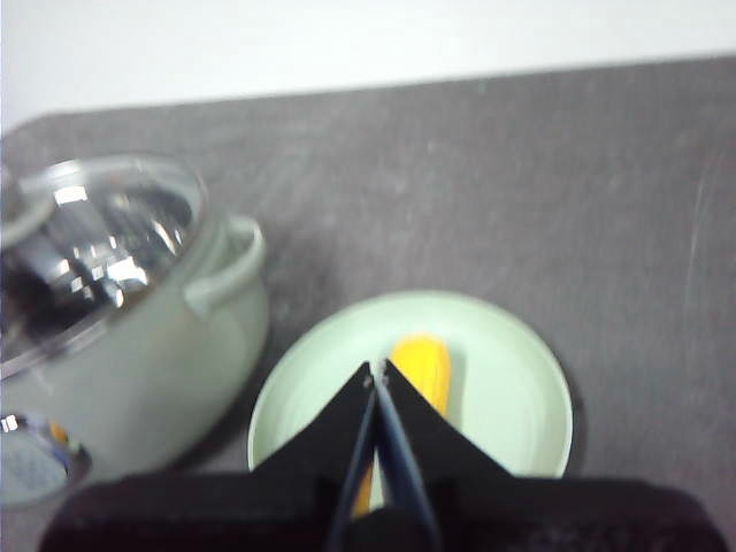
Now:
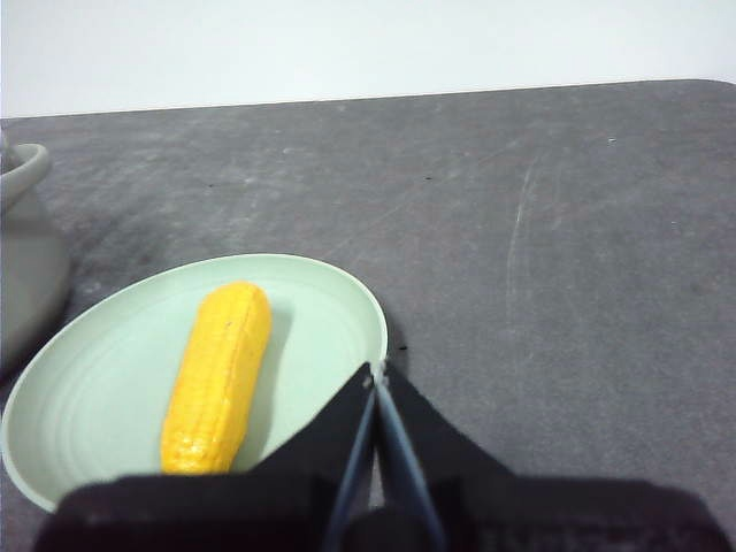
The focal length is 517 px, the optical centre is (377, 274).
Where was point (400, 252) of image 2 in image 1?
[565, 285]
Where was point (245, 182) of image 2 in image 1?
[397, 189]
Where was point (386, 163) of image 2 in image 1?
[539, 166]
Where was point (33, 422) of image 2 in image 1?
hidden
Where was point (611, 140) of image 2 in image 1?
out of view
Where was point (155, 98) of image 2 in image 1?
[296, 82]
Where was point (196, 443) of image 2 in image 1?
hidden
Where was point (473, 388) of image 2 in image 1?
[656, 457]
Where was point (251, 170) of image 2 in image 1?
[400, 174]
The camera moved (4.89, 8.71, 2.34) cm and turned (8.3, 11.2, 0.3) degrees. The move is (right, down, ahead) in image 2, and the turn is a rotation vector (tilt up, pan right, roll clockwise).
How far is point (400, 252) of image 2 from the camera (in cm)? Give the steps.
Match in image 1: (565, 285)
Lens distortion: small
Without the rotation = (565, 285) rotated by (-8.3, -11.2, -0.3) degrees = (459, 358)
Parallax in y = 358 - 252 = 106 px
Pixels from centre = 358 - 274 = 84 px
Depth = (focal length * move down - pixels from centre * move ahead) / parallax = (517 * 8.71 - 84 * 2.34) / 106 = (4503.07 - 196.56) / 106 = 4306.51 / 106 = 40.6 cm
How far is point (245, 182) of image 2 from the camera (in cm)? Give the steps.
Match in image 1: (397, 189)
Lens distortion: small
Without the rotation = (397, 189) rotated by (-8.3, -11.2, -0.3) degrees = (295, 265)
Parallax in y = 265 - 182 = 83 px
Pixels from centre = 265 - 274 = -9 px
Depth = (focal length * move down - pixels from centre * move ahead) / parallax = (517 * 8.71 - (-9) * 2.34) / 83 = (4503.07 - (-21.06)) / 83 = 4524.13 / 83 = 54.5 cm
